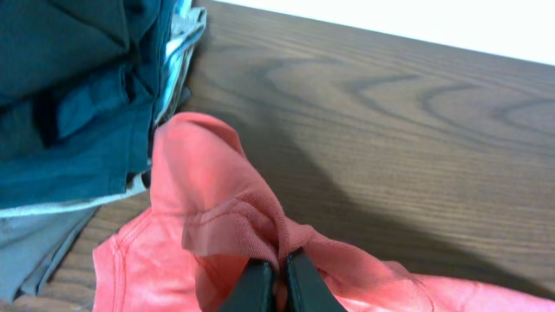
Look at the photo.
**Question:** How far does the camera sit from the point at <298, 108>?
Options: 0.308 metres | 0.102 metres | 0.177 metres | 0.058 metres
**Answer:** 0.308 metres

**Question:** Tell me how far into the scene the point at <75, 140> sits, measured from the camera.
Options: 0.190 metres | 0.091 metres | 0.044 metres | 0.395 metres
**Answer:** 0.190 metres

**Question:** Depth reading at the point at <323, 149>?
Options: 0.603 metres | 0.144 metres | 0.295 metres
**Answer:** 0.295 metres

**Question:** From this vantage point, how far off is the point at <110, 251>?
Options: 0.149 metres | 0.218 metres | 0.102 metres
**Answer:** 0.218 metres

